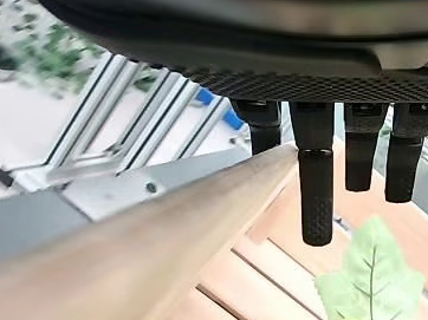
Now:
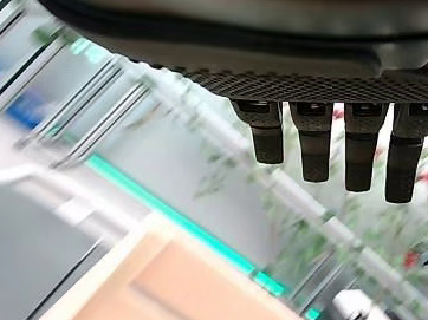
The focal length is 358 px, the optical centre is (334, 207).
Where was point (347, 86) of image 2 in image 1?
on the gripper
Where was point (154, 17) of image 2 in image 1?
on the gripper
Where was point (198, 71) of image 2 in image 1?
on the gripper
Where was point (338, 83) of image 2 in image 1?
on the gripper
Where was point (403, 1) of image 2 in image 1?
on the gripper
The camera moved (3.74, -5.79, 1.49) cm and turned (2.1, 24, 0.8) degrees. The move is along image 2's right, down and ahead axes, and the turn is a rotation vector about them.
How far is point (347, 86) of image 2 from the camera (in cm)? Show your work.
In image 1: it moves with the camera, so can't triangulate
Depth by eye ~ 7.7 cm
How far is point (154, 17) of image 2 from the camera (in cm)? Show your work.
In image 1: it moves with the camera, so can't triangulate
Depth by eye ~ 5.4 cm
